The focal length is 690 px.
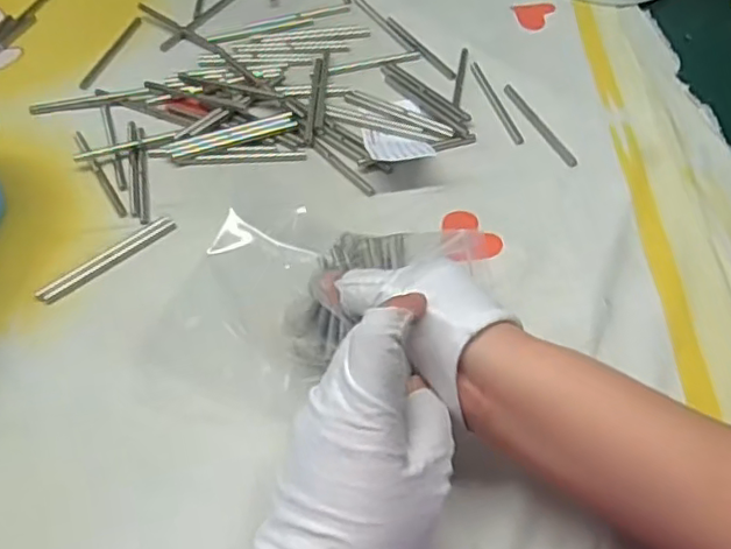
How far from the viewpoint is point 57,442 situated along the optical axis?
0.37 m

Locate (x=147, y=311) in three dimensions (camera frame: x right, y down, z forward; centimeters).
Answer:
(-13.3, 2.2, 42.2)

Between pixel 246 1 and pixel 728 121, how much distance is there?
409 mm

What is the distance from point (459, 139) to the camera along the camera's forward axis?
0.50m

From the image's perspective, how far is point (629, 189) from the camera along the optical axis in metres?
0.48

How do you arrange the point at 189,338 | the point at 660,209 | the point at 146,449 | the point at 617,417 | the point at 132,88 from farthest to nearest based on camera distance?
the point at 132,88, the point at 660,209, the point at 189,338, the point at 146,449, the point at 617,417

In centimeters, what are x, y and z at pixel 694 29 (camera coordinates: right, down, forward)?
(28.3, -21.0, 58.3)

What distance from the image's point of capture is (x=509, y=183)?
0.48m

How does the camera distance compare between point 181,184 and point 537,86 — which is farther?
point 537,86

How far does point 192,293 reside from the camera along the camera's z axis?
0.43 m

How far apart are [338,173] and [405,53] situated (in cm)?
14.8

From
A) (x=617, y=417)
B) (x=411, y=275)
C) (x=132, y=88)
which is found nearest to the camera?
(x=617, y=417)

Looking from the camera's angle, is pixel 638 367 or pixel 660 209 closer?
pixel 638 367

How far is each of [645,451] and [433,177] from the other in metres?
0.25

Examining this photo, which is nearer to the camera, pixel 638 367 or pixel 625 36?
pixel 638 367

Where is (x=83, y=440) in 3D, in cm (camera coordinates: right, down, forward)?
(-15.1, 8.8, 37.3)

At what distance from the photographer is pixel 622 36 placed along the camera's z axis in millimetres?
577

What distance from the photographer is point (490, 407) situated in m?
0.31

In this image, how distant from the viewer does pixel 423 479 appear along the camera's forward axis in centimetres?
28.6

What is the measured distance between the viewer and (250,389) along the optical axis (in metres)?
0.39

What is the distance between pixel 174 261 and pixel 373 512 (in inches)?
9.25

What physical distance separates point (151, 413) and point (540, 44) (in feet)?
1.38

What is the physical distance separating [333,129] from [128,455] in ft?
0.88
